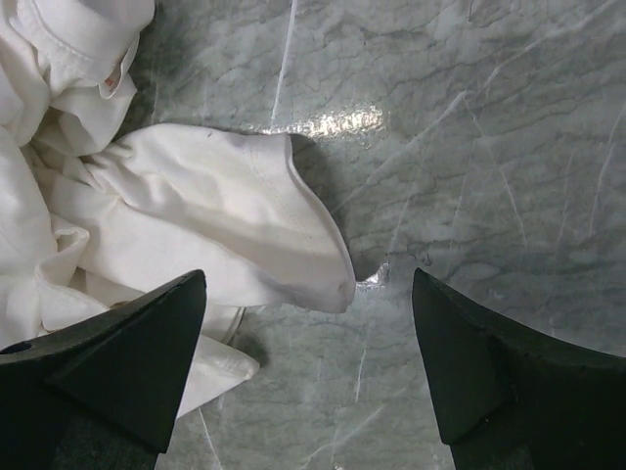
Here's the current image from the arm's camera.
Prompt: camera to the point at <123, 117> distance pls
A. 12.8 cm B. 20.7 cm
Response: B. 20.7 cm

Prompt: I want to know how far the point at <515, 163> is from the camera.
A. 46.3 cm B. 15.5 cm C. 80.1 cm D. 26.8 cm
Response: B. 15.5 cm

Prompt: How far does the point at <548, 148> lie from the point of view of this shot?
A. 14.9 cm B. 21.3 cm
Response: A. 14.9 cm

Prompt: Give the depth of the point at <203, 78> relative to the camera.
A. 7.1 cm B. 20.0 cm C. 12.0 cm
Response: B. 20.0 cm

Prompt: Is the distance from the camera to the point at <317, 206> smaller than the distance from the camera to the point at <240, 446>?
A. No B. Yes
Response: B. Yes

